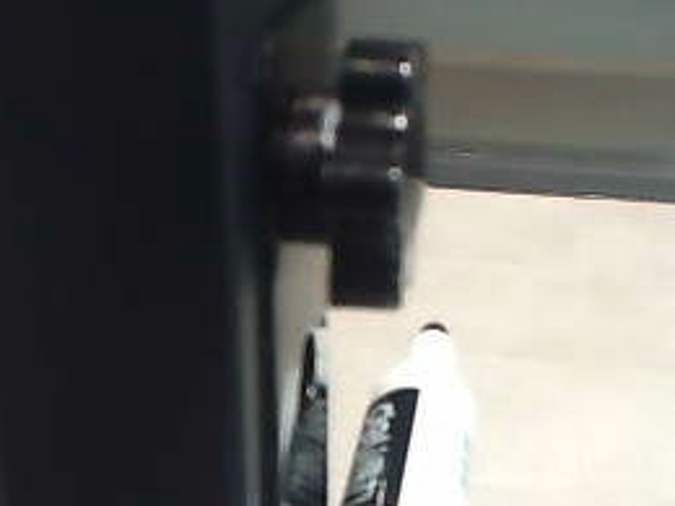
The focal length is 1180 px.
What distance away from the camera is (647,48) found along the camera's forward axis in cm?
201.3

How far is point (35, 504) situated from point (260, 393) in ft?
0.070

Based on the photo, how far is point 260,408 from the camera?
0.303 ft

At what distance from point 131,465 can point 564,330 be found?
1733 millimetres

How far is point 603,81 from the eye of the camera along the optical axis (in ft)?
6.719

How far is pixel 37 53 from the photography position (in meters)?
0.078

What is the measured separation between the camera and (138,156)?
0.080m

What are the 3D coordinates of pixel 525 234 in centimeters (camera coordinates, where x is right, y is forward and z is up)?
(33.3, 206.7, 3.2)

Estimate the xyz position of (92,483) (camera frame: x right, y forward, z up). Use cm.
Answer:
(-1.9, 9.5, -1.8)

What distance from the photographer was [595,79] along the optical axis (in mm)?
2047

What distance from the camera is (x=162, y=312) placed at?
0.085 meters

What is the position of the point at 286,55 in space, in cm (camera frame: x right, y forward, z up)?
(-0.4, 8.8, 1.5)

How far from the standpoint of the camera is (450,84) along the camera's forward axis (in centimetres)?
208.5

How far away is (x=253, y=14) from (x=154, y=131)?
0.033ft

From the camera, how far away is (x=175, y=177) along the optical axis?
3.15 inches
